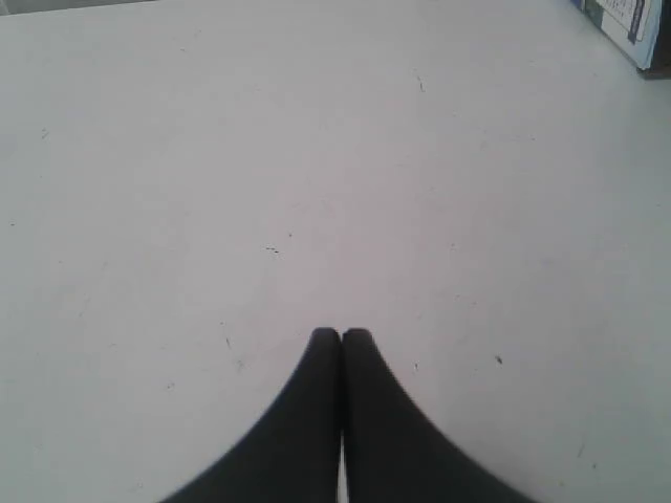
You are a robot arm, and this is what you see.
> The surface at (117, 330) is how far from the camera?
291 millimetres
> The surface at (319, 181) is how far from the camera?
375 millimetres
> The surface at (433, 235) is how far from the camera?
328 millimetres
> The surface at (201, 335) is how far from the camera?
284 millimetres
